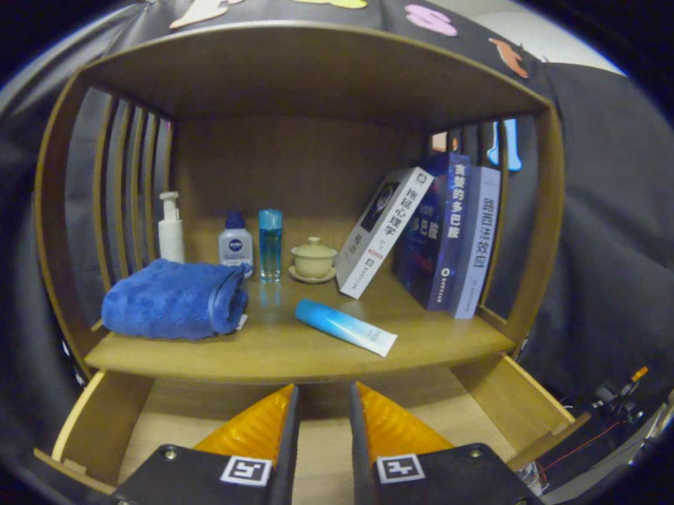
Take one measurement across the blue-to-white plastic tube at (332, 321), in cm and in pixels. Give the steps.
True size ≈ 12.5 cm
Opposite edges: (296, 307), (392, 346)
Apparent size = √((392 - 296)² + (346 - 307)²) = 104 px
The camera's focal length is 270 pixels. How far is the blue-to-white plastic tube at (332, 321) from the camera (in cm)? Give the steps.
Depth = focal length × true size / apparent size = 270 × 12.5 / 104 = 32.5 cm
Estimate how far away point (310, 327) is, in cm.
33.1
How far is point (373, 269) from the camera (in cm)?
40.6
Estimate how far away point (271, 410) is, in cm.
11.2
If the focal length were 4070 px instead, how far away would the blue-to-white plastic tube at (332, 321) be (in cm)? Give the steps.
Depth = focal length × true size / apparent size = 4070 × 12.5 / 104 = 489.2 cm
